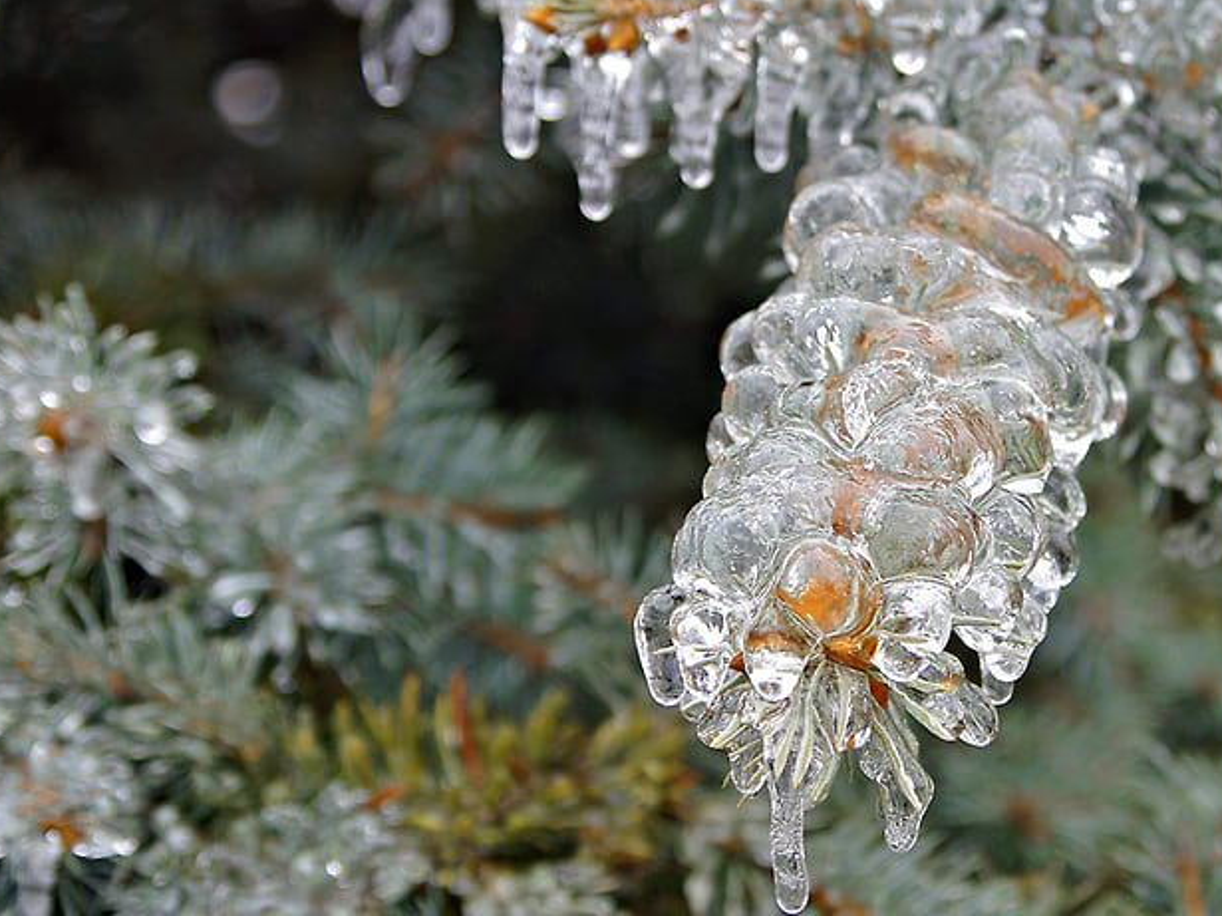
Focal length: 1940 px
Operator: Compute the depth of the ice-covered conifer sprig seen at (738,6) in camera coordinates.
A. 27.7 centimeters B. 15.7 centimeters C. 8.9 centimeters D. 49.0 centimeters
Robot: A.
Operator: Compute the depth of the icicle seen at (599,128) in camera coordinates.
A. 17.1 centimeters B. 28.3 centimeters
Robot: B.
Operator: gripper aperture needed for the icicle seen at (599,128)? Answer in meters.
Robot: 0.005 meters
